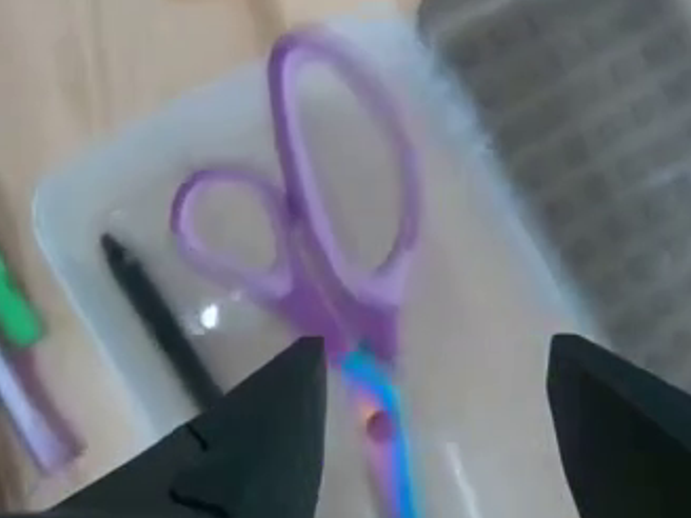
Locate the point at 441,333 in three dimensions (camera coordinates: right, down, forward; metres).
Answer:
(0.033, 0.026, 0.235)

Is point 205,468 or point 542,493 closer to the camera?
point 205,468

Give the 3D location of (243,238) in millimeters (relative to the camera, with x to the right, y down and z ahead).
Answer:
(-34, -7, 233)

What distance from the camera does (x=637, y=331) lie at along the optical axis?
0.238m

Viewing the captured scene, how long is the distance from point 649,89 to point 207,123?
6.26 inches

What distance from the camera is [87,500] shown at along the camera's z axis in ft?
0.202

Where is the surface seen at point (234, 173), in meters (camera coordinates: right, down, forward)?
(-0.037, -0.029, 0.235)

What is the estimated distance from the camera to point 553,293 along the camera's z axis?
9.31 inches

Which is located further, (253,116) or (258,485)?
(253,116)

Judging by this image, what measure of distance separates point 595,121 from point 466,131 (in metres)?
0.047

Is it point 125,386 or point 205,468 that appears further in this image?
point 125,386

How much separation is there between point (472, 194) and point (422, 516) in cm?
11.2

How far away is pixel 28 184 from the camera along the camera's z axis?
0.754 ft

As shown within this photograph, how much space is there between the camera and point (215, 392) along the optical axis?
22.8 cm

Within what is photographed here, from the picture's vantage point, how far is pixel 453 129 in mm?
240

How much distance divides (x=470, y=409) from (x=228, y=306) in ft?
0.293

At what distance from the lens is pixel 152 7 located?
0.781 feet

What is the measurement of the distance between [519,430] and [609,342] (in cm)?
4.5

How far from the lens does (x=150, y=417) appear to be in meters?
0.227

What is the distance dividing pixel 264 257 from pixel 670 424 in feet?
0.570

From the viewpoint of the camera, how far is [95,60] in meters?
0.235
